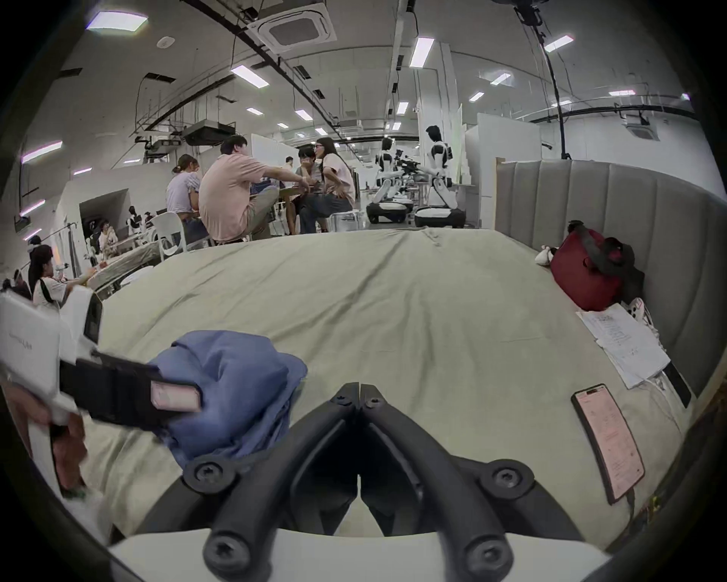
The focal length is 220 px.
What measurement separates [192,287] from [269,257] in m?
0.288

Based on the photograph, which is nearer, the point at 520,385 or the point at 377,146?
the point at 520,385

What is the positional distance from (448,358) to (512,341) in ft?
0.372

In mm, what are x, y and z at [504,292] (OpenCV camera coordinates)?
(301, 3, 398)

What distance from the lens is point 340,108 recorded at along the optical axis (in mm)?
6088

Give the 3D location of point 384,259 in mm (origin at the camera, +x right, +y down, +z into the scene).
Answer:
(60, -88, 597)

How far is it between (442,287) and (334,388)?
1.020 ft

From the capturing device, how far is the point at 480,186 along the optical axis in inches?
97.46

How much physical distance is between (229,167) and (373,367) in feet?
5.323

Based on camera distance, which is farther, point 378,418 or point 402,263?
point 402,263

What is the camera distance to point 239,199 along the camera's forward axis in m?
1.273

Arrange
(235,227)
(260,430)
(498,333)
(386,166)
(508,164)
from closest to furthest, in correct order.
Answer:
(260,430)
(498,333)
(508,164)
(235,227)
(386,166)

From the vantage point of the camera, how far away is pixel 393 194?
3.704 m

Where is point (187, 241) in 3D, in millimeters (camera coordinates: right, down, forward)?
(-1471, -419, 1376)

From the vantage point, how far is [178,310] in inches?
15.87

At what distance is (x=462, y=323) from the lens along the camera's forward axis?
0.325 m

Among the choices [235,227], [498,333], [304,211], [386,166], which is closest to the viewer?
[498,333]

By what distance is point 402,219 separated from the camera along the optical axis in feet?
11.651

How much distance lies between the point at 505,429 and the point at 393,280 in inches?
14.59

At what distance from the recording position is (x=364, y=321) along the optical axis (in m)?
0.348

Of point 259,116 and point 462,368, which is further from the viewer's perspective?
point 259,116

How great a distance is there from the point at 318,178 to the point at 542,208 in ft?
7.880

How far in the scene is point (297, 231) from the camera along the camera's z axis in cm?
220.4
